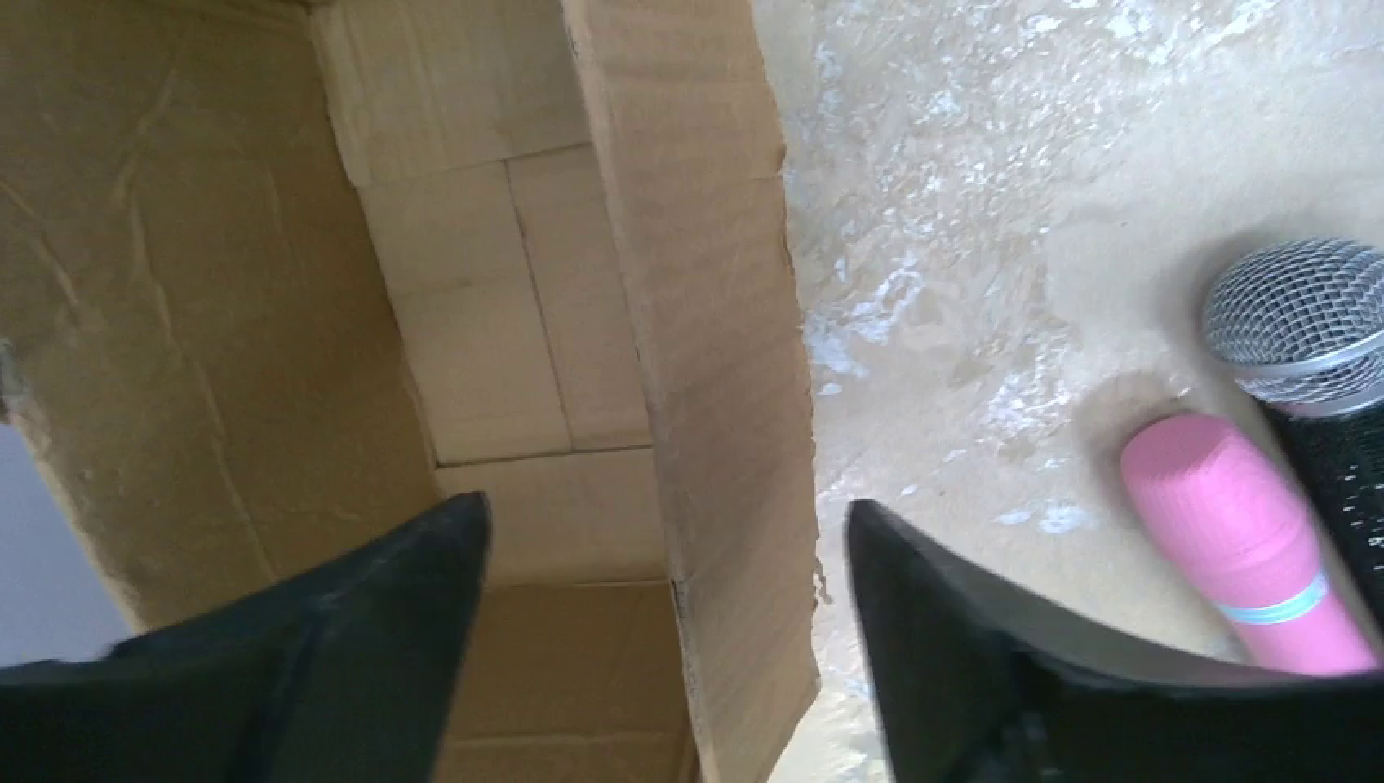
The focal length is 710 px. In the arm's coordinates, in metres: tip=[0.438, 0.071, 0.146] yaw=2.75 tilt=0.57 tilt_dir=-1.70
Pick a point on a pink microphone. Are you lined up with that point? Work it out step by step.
Pink microphone: pixel (1228, 517)
Going straight down, the gripper lands at: (666, 510)
Gap right in the image ≈ 0.163 m
Gap up in the image ≈ -0.034 m
Image right, in the arm's axes = (cos(yaw), sin(yaw)) = (cos(2.75), sin(2.75)) = (-0.924, 0.382)
Image up, in the arm's axes = (-sin(yaw), cos(yaw)) = (-0.382, -0.924)
Move = gap right × image right + gap up × image up = 0.163 × (-0.924, 0.382) + (-0.034) × (-0.382, -0.924) = (-0.138, 0.094) m
Goal = tip + move = (0.438, 0.071) + (-0.138, 0.094) = (0.300, 0.165) m
Distance to move = √((-0.138)² + 0.094²) = 0.167 m
Lined up (within 0.02 m)? 0.167 ≥ 0.02, so no
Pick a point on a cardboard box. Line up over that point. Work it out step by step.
Cardboard box: pixel (506, 150)
Going straight down, the gripper lands at: (666, 510)
Gap right in the image ≈ -0.086 m
Gap up in the image ≈ 0.078 m
Image right, in the arm's axes = (cos(yaw), sin(yaw)) = (cos(2.75), sin(2.75)) = (-0.924, 0.382)
Image up, in the arm's axes = (-sin(yaw), cos(yaw)) = (-0.382, -0.924)
Move = gap right × image right + gap up × image up = -0.086 × (-0.924, 0.382) + 0.078 × (-0.382, -0.924) = (0.050, -0.105) m
Goal = tip + move = (0.438, 0.071) + (0.050, -0.105) = (0.488, -0.034) m
Distance to move = √(0.050² + (-0.105)²) = 0.116 m
Already lined up (within 0.02 m)? 0.116 ≥ 0.02, so no
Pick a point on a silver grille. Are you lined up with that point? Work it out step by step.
Silver grille: pixel (1295, 302)
Going straight down, the gripper lands at: (666, 510)
Gap right in the image ≈ 0.166 m
Gap up in the image ≈ 0.035 m
Image right, in the arm's axes = (cos(yaw), sin(yaw)) = (cos(2.75), sin(2.75)) = (-0.924, 0.382)
Image up, in the arm's axes = (-sin(yaw), cos(yaw)) = (-0.382, -0.924)
Move = gap right × image right + gap up × image up = 0.166 × (-0.924, 0.382) + 0.035 × (-0.382, -0.924) = (-0.167, 0.031) m
Goal = tip + move = (0.438, 0.071) + (-0.167, 0.031) = (0.271, 0.102) m
Distance to move = √((-0.167)² + 0.031²) = 0.170 m
Lined up (within 0.02 m)? 0.170 ≥ 0.02, so no
